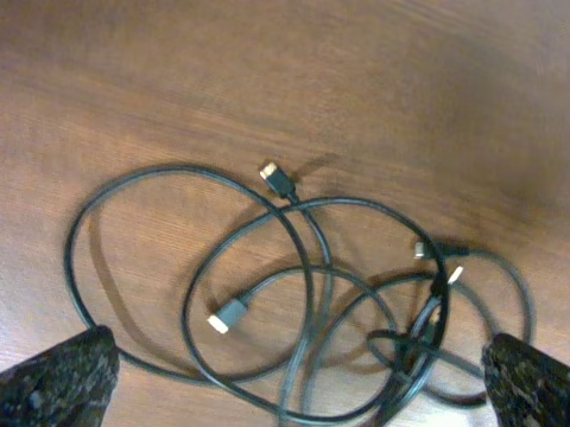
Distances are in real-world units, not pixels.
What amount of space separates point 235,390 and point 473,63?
0.336 metres

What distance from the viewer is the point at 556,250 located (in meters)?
0.329

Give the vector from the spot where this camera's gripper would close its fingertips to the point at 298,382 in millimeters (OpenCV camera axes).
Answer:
(5, 94, 195)

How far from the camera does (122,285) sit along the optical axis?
0.279 meters

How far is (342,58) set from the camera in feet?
1.031

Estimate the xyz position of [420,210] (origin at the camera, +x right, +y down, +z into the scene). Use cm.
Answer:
(11.3, -0.2, 31.4)

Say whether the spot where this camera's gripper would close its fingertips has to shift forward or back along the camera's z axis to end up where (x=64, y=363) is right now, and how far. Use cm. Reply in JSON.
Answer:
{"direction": "back", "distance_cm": 1.9}

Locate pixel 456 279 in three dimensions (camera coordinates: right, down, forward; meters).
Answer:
(0.144, 0.055, 0.313)

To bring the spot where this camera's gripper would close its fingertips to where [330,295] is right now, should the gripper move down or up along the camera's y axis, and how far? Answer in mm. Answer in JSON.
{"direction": "down", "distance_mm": 30}

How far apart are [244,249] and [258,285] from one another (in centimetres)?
2.9

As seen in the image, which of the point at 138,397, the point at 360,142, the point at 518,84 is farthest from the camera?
the point at 518,84

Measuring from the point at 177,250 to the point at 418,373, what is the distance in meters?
0.208

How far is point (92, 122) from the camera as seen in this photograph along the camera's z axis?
284 mm

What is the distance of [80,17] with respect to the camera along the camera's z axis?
0.289m

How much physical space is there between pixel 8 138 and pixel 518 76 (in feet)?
1.358

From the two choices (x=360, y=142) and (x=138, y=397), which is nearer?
(x=138, y=397)

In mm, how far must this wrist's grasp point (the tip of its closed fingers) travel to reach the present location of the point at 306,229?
206

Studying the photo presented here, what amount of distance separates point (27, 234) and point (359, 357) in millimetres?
255

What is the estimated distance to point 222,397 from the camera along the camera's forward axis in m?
0.282

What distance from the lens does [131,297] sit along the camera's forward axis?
0.915 ft

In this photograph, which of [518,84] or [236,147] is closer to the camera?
[236,147]

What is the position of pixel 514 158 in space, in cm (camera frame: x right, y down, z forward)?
(20.5, -4.9, 33.0)

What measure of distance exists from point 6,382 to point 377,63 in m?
0.320

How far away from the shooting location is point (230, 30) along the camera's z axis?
0.995 ft

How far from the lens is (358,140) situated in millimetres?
311

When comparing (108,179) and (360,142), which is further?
(360,142)

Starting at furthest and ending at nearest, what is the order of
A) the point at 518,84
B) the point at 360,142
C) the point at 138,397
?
the point at 518,84 → the point at 360,142 → the point at 138,397
